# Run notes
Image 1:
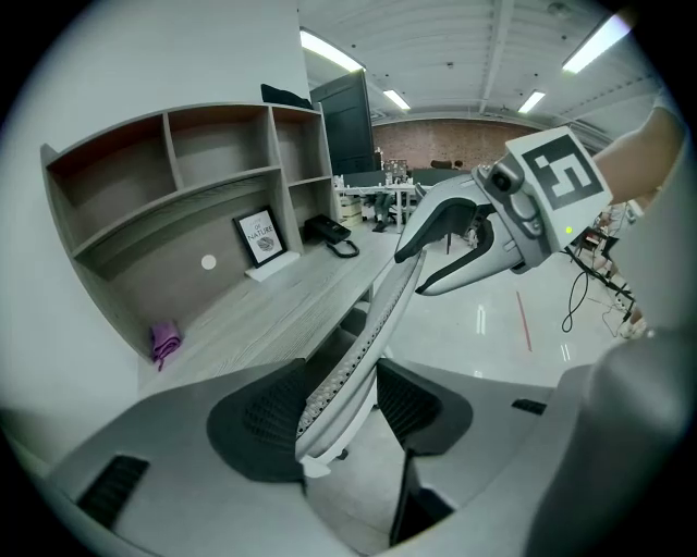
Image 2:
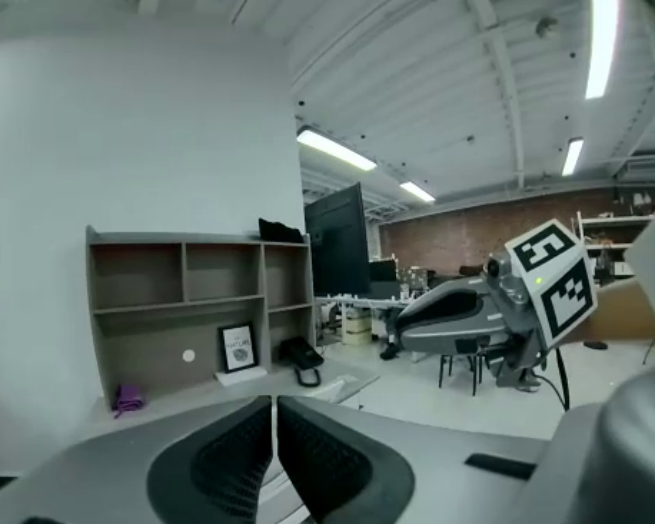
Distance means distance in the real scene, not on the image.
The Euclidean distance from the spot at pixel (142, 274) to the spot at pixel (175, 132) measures 62.5 cm.
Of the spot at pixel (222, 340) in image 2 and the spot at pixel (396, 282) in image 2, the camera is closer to the spot at pixel (222, 340) in image 2.
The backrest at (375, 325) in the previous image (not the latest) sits 10.6 cm from the camera.
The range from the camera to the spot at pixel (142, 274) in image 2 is 59.2 cm.
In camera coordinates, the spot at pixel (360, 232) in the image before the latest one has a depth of 78.3 cm.
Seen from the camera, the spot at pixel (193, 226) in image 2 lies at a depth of 75.5 cm.
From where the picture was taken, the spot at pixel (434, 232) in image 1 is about 15.7 cm away.
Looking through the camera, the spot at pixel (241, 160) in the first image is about 44.3 cm away.
